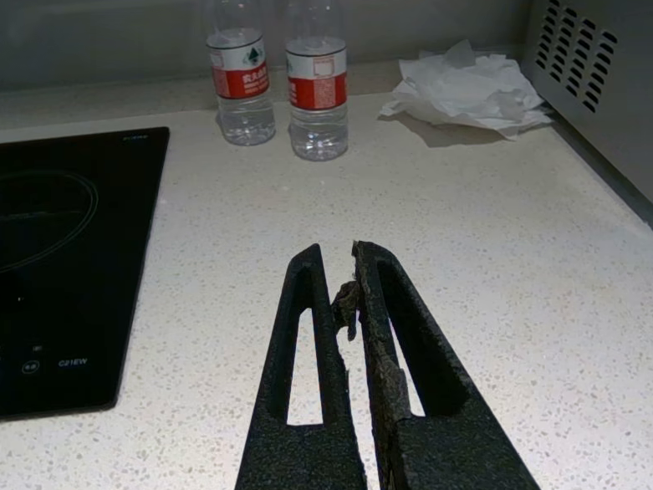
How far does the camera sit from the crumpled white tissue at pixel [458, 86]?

65.9 centimeters.

